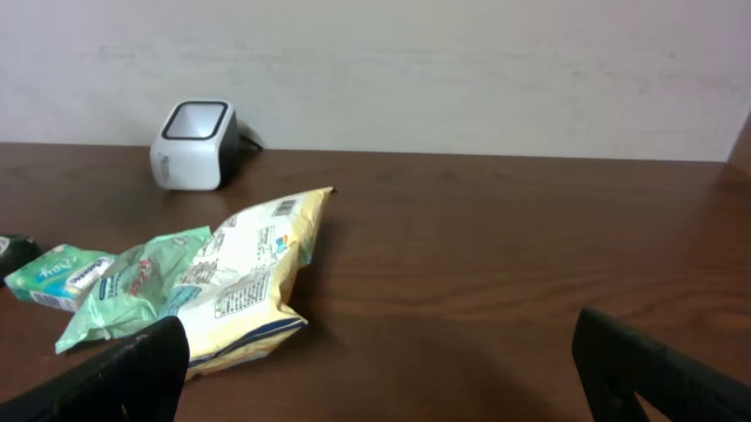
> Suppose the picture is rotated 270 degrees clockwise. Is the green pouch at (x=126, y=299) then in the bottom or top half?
bottom
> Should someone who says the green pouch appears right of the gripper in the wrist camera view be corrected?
yes
